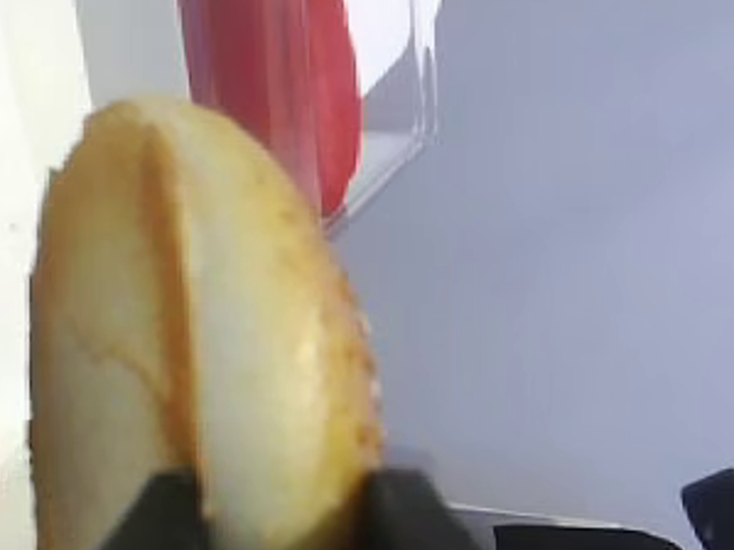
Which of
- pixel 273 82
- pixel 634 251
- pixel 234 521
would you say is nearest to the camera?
pixel 234 521

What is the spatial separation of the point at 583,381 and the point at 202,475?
1711 mm

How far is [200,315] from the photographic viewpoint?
110 millimetres

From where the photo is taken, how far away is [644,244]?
1.68 meters

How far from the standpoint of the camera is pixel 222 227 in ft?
0.37

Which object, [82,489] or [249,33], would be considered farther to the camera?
[249,33]

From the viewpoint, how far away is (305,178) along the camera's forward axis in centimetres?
30.7

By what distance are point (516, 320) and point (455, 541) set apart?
5.556ft

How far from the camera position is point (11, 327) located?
257 millimetres

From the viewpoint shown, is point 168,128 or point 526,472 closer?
point 168,128

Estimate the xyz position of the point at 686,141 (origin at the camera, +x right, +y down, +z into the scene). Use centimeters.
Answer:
(41.3, -17.3, 161.9)

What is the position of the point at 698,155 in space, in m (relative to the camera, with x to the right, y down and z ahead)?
(0.430, -0.154, 1.622)

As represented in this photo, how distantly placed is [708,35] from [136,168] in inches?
60.61

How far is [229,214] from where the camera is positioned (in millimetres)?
116

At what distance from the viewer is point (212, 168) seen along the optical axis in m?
0.12

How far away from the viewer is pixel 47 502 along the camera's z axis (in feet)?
0.43

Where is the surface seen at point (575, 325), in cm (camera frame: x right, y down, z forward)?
(29.8, 7.3, 175.4)

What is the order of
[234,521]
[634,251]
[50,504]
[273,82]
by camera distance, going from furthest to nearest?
1. [634,251]
2. [273,82]
3. [50,504]
4. [234,521]

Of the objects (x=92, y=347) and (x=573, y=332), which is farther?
(x=573, y=332)

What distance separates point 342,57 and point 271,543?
0.709ft

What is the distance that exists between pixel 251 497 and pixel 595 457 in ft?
5.79

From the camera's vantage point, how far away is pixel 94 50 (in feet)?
0.93
